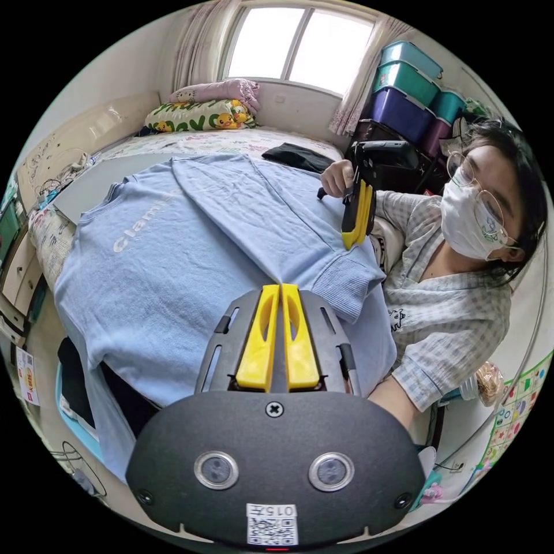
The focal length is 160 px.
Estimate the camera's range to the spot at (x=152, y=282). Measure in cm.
Roughly 22.5 centimetres.
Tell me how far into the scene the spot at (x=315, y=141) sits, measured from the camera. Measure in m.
Roughly 1.428 metres from the viewpoint.
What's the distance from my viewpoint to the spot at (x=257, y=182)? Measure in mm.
Approximately 447 millimetres.
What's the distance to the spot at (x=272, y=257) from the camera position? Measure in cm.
28.9 centimetres.
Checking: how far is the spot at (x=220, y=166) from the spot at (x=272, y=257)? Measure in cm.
About 47.8 centimetres, straight-line.
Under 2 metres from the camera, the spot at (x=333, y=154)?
yes
